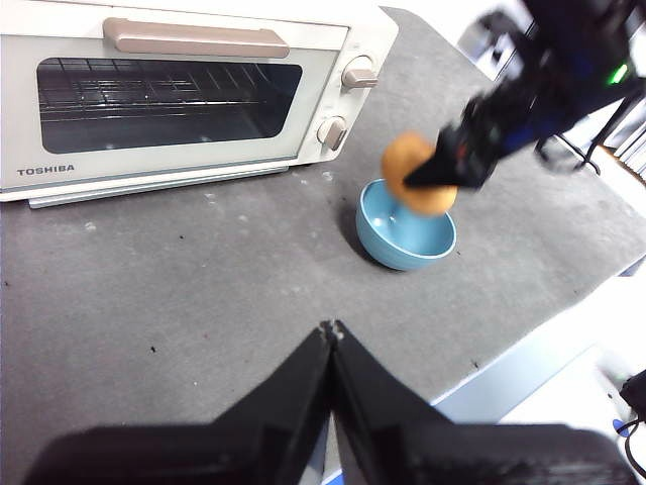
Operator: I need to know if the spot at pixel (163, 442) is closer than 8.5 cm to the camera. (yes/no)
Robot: yes
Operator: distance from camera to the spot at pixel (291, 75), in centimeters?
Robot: 43.4 cm
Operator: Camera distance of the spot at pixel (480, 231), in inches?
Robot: 25.4 in
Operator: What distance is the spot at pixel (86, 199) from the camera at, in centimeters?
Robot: 42.4 cm
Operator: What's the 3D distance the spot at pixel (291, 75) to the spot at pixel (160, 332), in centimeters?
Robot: 26.0 cm
